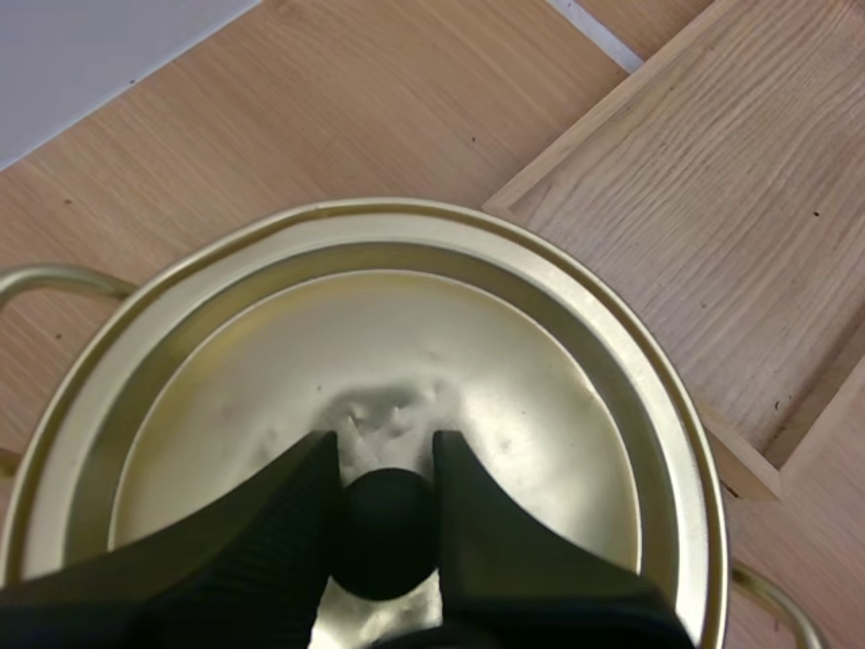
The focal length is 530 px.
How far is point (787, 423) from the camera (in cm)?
21.8
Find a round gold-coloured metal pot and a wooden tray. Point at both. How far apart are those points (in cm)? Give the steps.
Round gold-coloured metal pot: at (380, 321), depth ≈ 14.3 cm
Wooden tray: at (707, 188), depth ≈ 24.3 cm
Gap in the image plane ≈ 15.3 cm
Depth gap = 24.3 - 14.3 = 10.0 cm
Distance = √(gap in the image plane² + depth gap²) = √(15.3² + 10.0²) = 18.3 cm
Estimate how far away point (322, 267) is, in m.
0.14
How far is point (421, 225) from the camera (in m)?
0.14
